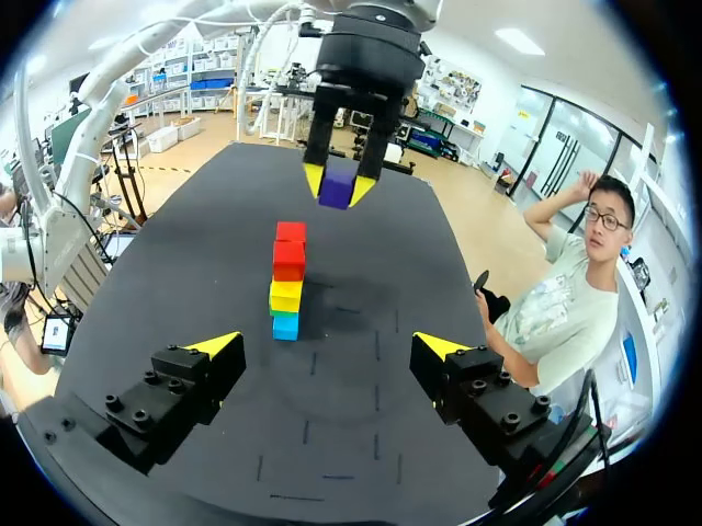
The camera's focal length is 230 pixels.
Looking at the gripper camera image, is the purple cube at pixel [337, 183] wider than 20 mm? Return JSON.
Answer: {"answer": true}
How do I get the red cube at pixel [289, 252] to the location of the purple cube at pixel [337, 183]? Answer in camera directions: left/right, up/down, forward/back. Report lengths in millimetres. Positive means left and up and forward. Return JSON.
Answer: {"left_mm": -47, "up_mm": 68, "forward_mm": -2}
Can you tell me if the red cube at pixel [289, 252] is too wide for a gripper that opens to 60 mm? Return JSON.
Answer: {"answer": false}
